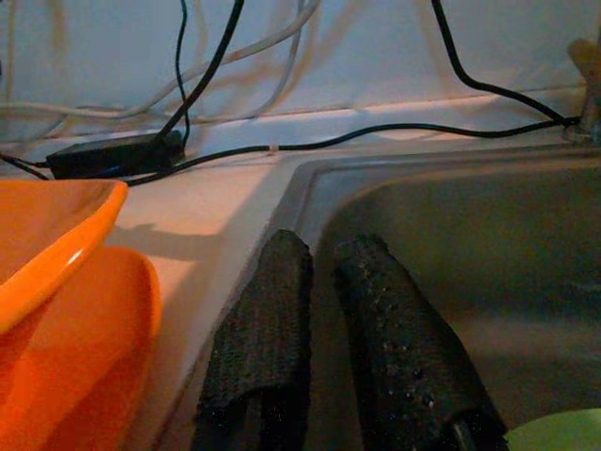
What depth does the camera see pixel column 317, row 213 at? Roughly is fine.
0.26 metres
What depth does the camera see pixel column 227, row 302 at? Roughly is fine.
0.17 metres
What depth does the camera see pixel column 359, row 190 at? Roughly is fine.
0.29 metres
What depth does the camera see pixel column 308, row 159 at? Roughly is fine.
0.36 metres
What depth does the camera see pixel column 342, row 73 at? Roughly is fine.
0.37 metres
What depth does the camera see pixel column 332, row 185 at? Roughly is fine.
0.30 metres
